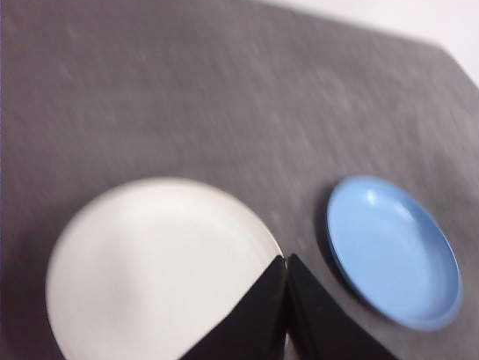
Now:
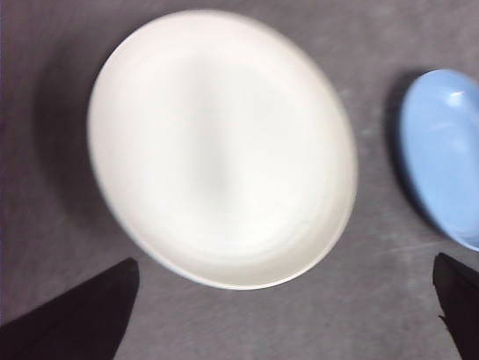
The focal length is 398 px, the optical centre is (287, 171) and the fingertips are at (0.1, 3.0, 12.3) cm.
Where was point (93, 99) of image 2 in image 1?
[49, 277]
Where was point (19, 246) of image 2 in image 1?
out of view
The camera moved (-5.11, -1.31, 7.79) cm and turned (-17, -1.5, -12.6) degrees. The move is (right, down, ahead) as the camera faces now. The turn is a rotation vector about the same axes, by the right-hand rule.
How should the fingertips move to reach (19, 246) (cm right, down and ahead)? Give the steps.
In image 1: out of view, so can't triangulate
Depth by eye ≈ 21.7 cm
Right of the camera = (x - centre x) × depth / focal length = (19 - 287) × 21.7 / 398 = -14.6 cm
Down from the camera = (y - centre y) × depth / focal length = (246 - 171) × 21.7 / 398 = 4.1 cm
Offset = (right, down, depth) - fingertips = (-14.6, 4.1, 21.7) - (0.1, 3.0, 12.3) = (-14.7, 1.1, 9.4) cm
Would closing now pinch that exact spot? no
